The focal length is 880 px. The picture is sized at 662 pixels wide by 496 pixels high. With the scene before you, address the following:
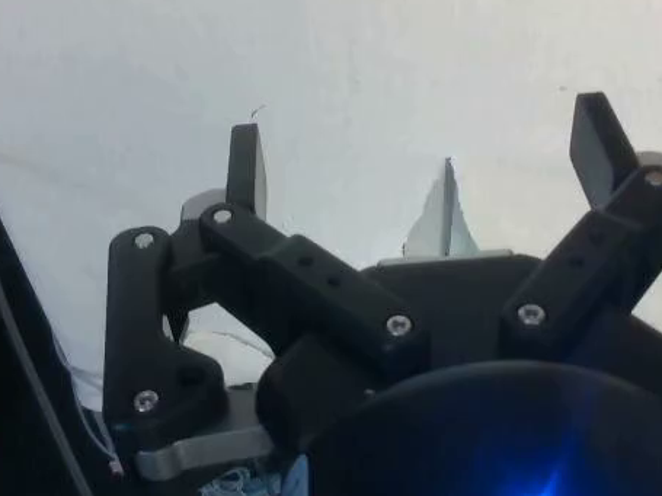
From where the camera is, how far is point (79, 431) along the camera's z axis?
1.07 metres

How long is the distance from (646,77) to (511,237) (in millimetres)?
181

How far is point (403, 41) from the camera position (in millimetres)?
622

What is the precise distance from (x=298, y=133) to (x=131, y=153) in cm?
13.5

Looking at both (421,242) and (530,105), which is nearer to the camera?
(530,105)

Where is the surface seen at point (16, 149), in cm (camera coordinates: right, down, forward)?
(-24.8, -7.8, 69.6)

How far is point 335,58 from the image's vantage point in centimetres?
63.2

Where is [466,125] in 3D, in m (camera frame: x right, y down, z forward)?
(0.103, -0.093, 0.678)

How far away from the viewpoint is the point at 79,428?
1072mm

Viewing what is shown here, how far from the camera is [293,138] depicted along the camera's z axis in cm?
68.8

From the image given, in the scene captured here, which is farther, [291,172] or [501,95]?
[291,172]

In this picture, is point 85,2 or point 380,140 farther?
point 380,140

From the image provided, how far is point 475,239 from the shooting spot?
767 mm

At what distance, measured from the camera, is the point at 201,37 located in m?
0.62

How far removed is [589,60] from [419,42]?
122mm

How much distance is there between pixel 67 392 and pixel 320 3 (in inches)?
26.61

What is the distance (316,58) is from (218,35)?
0.232ft

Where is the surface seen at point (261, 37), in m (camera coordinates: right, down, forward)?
(-0.049, -0.147, 0.619)

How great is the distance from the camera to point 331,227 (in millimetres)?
760

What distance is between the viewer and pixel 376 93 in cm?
65.5

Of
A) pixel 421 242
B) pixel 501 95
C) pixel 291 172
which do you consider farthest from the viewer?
pixel 421 242

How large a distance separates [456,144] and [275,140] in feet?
0.46

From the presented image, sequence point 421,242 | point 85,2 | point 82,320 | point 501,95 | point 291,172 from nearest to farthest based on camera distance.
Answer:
1. point 85,2
2. point 501,95
3. point 291,172
4. point 421,242
5. point 82,320
